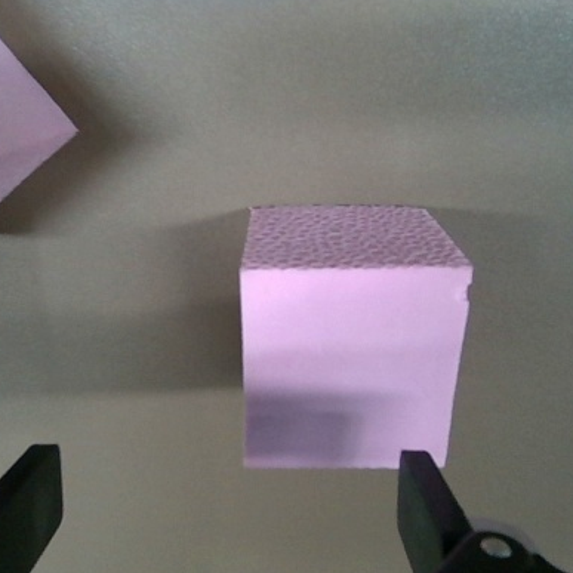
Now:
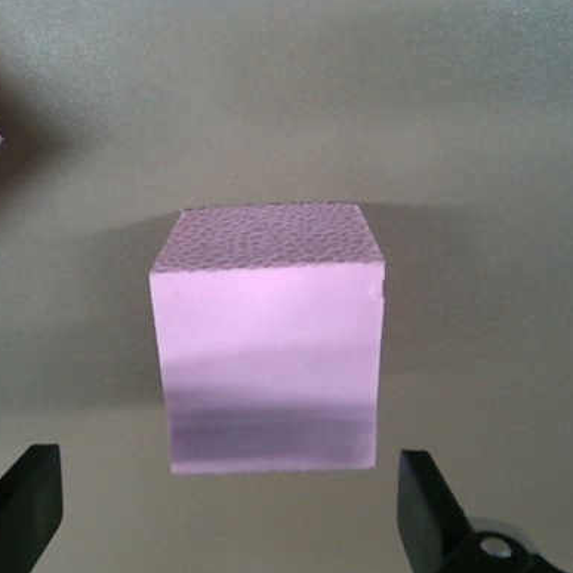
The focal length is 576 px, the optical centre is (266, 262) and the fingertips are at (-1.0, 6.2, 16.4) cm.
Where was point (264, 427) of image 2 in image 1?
[340, 424]
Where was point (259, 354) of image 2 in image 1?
[341, 352]
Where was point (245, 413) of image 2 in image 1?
[322, 410]
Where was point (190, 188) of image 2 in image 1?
[259, 186]
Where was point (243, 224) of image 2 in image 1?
[318, 224]
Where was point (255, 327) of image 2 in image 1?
[341, 326]
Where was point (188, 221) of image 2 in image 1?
[262, 219]
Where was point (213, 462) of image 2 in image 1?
[286, 458]
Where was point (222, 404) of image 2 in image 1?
[301, 401]
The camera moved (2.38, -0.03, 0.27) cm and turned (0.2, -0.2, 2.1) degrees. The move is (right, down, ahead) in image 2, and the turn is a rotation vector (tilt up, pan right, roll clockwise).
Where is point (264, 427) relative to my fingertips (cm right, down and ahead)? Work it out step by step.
Match in image 1: (340, 424)
Lens distortion: small
With the camera's turn undone = (340, 424) rotated by (-0.2, 0.2, -2.1) degrees = (348, 423)
Disparity in x = 348 − 264 = 84 px
Pixels from centre = 348 − 266 = 82 px
Depth = (focal length × move right − pixels from centre × move ahead) / disparity = (576 × 2.38 − 82 × 0.27) / 84 = (1370.88 − 22.14) / 84 = 1348.74 / 84 = 16.1 cm
Right of the camera = (x − centre x) × depth / focal length = (264 − 266) × 16.1 / 576 = -0.1 cm
Down from the camera = (y − centre y) × depth / focal length = (427 − 262) × 16.1 / 576 = 4.6 cm
Offset = (right, down, depth) − fingertips = (-0.1, 4.6, 16.1) − (-1.0, 6.2, 16.4) = (0.9, -1.6, -0.3) cm
Between the fingers? maybe
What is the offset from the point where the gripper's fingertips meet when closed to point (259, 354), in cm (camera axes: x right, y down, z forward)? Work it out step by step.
Match in image 1: (341, 352)
Lens distortion: small
With the camera's turn undone = (341, 352) rotated by (-0.2, 0.2, -2.1) degrees = (346, 351)
Disparity in x = 346 − 259 = 87 px
Pixels from centre = 346 − 266 = 80 px
Depth = (focal length × move right − pixels from centre × move ahead) / disparity = (576 × 2.38 − 80 × 0.27) / 87 = (1370.88 − 21.6) / 87 = 1349.28 / 87 = 15.5 cm
Right of the camera = (x − centre x) × depth / focal length = (259 − 266) × 15.5 / 576 = -0.2 cm
Down from the camera = (y − centre y) × depth / focal length = (354 − 262) × 15.5 / 576 = 2.5 cm
Offset = (right, down, depth) − fingertips = (-0.2, 2.5, 15.5) − (-1.0, 6.2, 16.4) = (0.8, -3.7, -0.9) cm
Between the fingers? no
